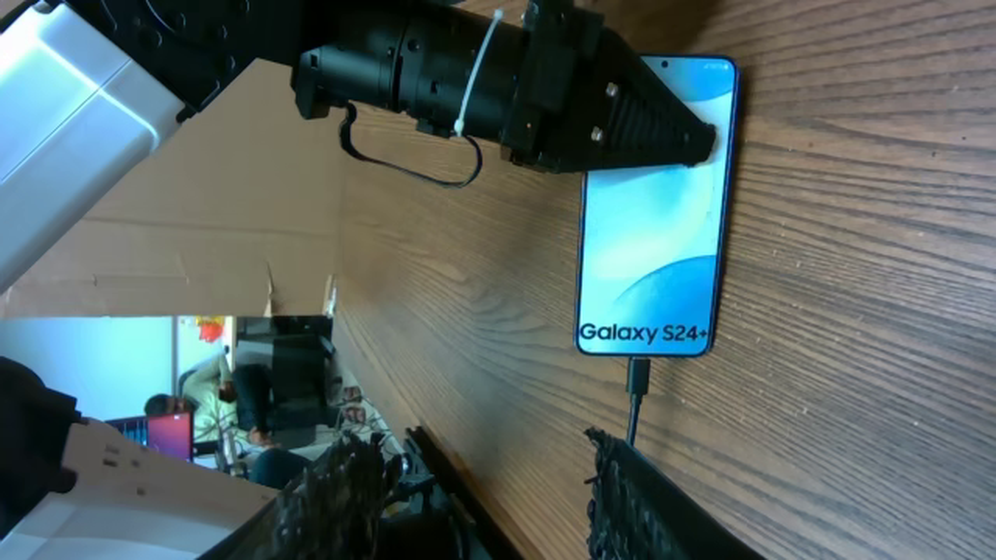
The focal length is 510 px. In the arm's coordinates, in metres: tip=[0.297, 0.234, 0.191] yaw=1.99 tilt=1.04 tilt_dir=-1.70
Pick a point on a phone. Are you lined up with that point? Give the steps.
Phone: at (651, 207)
Where the gripper would land if lowered straight down: (895, 374)
Error right in the picture: about -0.091 m
Error up in the picture: about 0.078 m
Picture right, in the arm's axes = (cos(yaw), sin(yaw)) = (cos(1.99), sin(1.99)) = (-0.407, 0.913)
Picture up, in the arm's axes = (-sin(yaw), cos(yaw)) = (-0.913, -0.407)
Move = error right * picture right + error up * picture up = -0.091 * (-0.407, 0.913) + 0.078 * (-0.913, -0.407) = (-0.034, -0.115) m
New position = tip + move = (0.297, 0.234) + (-0.034, -0.115) = (0.263, 0.119) m
Length of the move = sqrt((-0.034)^2 + (-0.115)^2) = 0.120 m
Lined up (within 0.02 m)? 0.120 >= 0.02, so no
